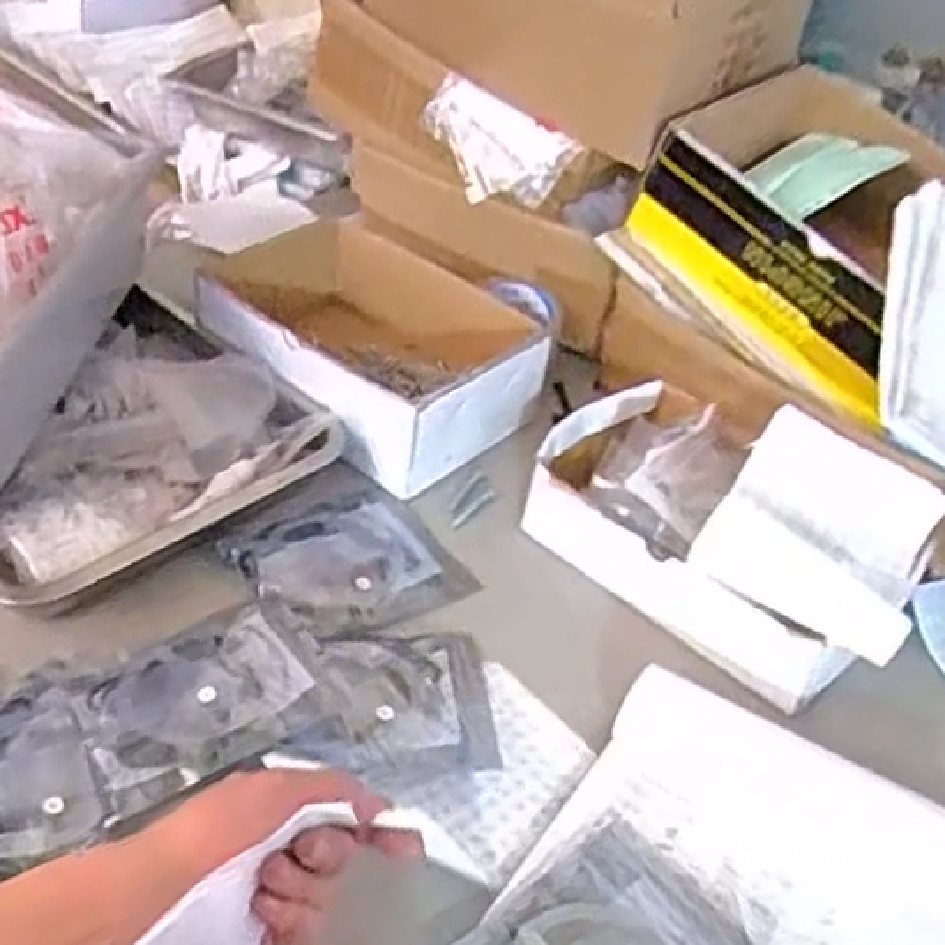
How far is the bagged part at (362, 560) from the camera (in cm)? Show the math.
Opposite edges: (213, 547), (478, 588)
True size ≈ 19.0 cm
Size in pixels = √((478 - 213)² + (588 - 547)²) = 268 px
Focal length ≈ 1130 px
Distance = focal length · true size / size in pixels = 1130 · 19.0 / 268 = 80.1 cm
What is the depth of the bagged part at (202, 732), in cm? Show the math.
Opposite edges: (92, 770), (312, 656)
True size ≈ 14.8 cm
Size in pixels = √((312 - 92)² + (770 - 656)²) = 248 px
Distance = focal length · true size / size in pixels = 1130 · 14.8 / 248 = 67.4 cm
